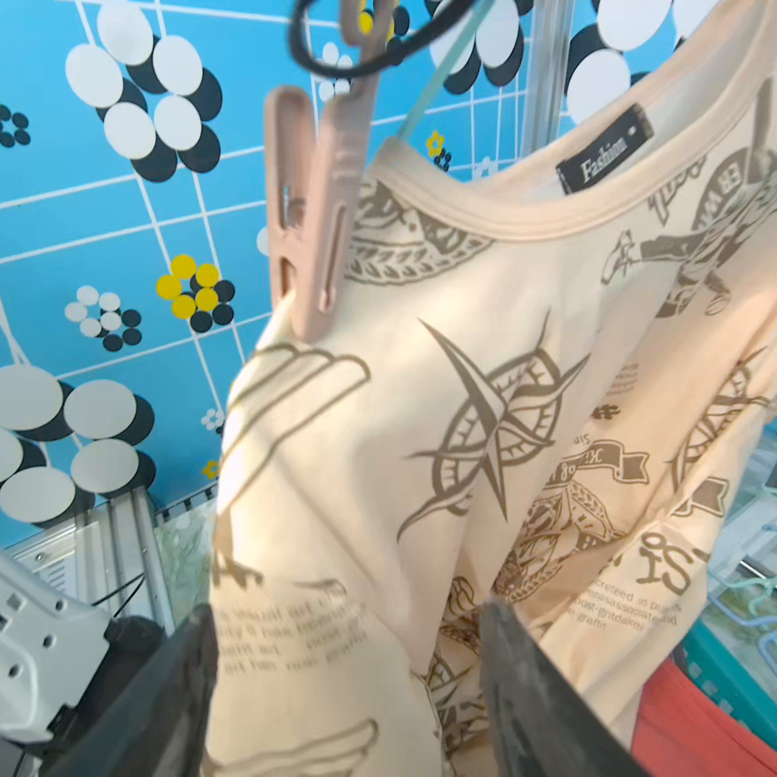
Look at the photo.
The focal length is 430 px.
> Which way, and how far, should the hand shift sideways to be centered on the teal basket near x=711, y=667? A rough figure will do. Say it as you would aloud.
Right twenty-four centimetres
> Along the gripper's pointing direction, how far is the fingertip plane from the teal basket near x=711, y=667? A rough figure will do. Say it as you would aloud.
Twelve centimetres
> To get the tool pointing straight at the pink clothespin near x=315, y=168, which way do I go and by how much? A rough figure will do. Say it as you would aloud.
Left one centimetre, up eight centimetres
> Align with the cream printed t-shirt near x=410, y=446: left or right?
Right
